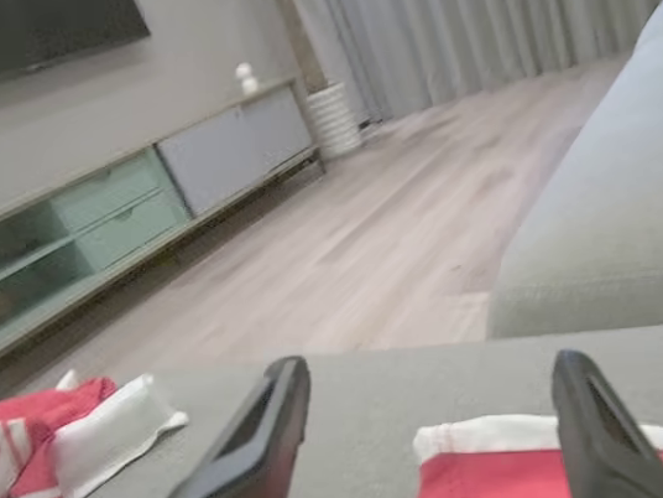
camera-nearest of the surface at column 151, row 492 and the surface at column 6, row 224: the surface at column 151, row 492
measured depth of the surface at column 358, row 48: 13 feet
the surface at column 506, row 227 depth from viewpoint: 5 feet
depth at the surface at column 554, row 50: 11 feet
